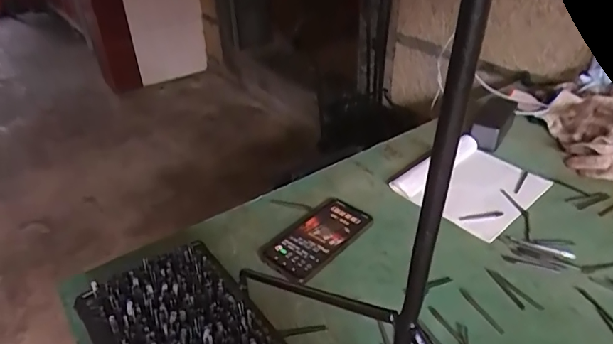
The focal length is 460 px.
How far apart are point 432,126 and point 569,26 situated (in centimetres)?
43.8

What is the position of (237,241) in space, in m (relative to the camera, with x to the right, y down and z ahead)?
(-0.097, 0.097, 0.644)

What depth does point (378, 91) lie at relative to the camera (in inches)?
52.80

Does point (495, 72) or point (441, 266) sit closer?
point (441, 266)

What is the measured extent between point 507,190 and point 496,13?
23.52 inches

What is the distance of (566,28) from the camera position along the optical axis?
40.31 inches

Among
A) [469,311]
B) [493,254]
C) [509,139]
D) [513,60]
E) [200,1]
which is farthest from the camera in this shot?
[200,1]

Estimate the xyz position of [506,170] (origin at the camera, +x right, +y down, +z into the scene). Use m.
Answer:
(0.335, -0.002, 0.770)

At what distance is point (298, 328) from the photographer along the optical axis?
52.2 cm

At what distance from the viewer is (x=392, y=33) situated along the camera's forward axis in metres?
1.249

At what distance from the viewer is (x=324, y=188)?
729 millimetres

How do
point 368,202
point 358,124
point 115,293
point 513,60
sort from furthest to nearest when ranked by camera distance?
point 358,124, point 513,60, point 368,202, point 115,293

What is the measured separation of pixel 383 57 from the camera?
129.1cm

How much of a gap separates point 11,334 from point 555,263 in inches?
52.61

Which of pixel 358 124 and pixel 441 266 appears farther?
pixel 358 124

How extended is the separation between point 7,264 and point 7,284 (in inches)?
2.56

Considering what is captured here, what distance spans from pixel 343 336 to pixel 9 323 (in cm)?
118.3

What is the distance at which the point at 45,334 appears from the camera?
1187mm

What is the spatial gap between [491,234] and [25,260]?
4.580ft

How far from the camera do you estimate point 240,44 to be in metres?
2.526

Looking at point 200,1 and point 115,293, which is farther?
point 200,1

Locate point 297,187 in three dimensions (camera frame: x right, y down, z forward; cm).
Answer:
(-1.4, 2.6, 73.7)

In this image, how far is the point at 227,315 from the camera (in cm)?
43.7
